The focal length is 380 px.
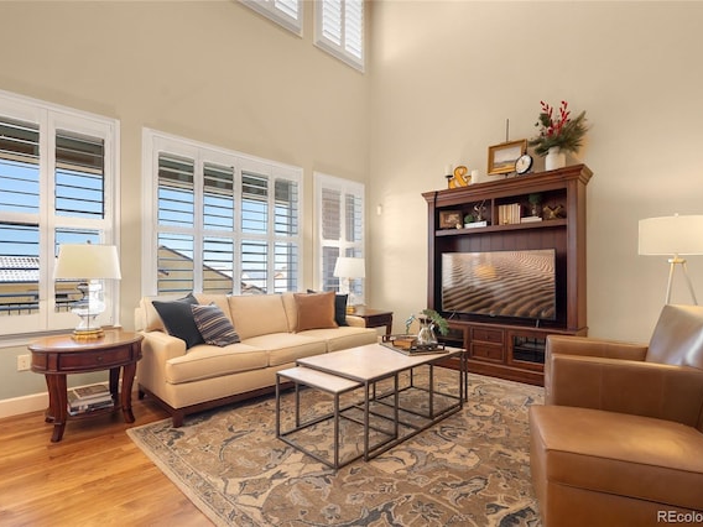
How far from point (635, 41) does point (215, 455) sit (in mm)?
4972

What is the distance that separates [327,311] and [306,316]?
250 millimetres

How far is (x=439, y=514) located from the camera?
1695 millimetres

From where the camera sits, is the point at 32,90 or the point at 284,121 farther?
the point at 284,121

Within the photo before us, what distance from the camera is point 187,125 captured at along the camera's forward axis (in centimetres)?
375

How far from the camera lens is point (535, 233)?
4154 millimetres

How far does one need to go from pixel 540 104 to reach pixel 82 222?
4.66 metres

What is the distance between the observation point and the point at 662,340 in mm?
2130

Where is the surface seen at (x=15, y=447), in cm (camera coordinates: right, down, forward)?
(-208, 114, 227)

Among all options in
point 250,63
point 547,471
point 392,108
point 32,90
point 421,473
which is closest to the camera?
point 547,471

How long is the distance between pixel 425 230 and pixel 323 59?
2692 mm

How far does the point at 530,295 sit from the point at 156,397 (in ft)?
11.7

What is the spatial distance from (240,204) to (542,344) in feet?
11.4

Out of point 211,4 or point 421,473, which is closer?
point 421,473

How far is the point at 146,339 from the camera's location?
9.34ft

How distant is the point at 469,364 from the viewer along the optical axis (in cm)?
410

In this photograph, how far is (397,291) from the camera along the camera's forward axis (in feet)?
17.8

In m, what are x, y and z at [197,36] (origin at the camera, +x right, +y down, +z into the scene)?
(-1.59, -2.34, 3.83)

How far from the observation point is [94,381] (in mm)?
3137

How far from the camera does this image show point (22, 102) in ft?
9.17

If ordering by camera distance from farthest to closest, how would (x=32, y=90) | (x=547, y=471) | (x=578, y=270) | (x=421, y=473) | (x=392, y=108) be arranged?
(x=392, y=108) > (x=578, y=270) > (x=32, y=90) > (x=421, y=473) > (x=547, y=471)

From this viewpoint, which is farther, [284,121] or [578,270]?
[284,121]

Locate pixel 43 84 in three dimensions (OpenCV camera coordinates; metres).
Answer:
(-2.42, -1.41, 2.90)
